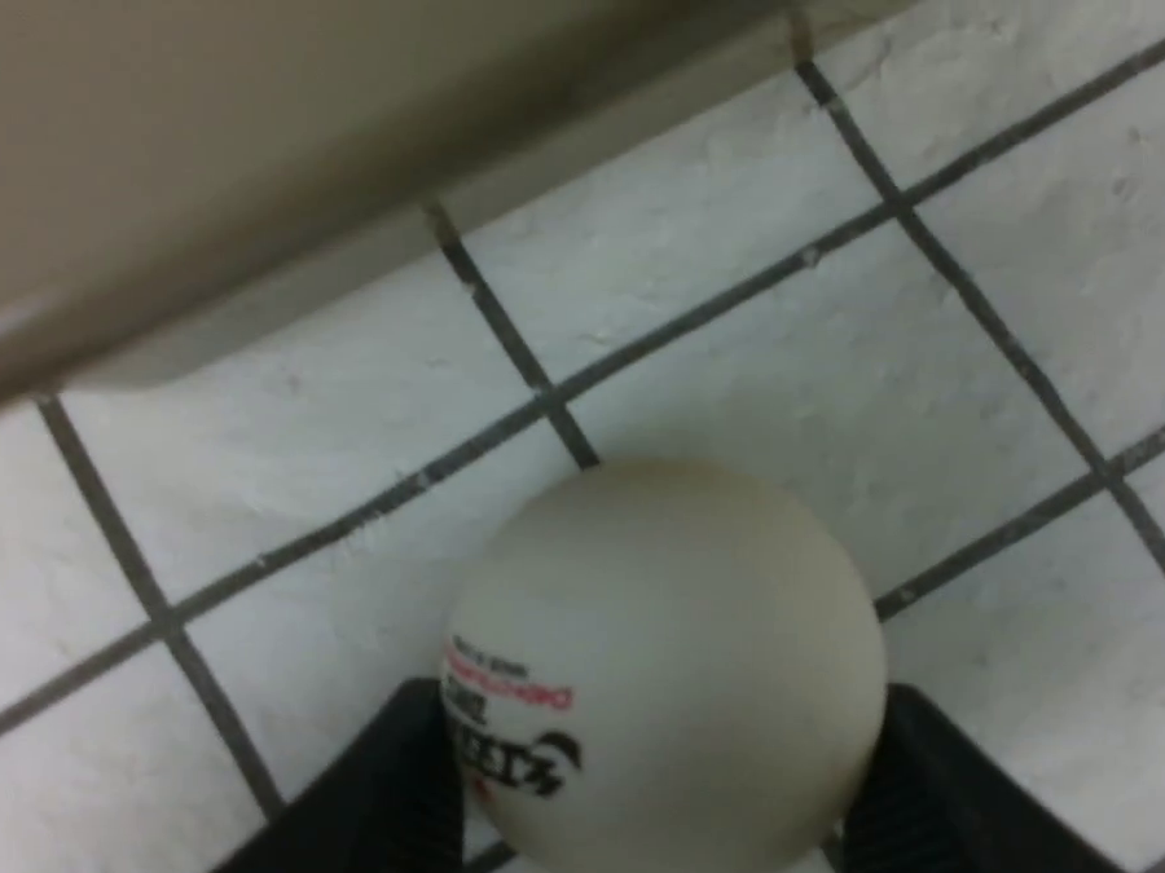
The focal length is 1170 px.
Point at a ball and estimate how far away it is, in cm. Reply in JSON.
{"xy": [664, 655], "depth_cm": 9.9}
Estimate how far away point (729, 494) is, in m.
0.112
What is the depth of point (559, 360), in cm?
13.5
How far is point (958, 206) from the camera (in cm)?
14.1
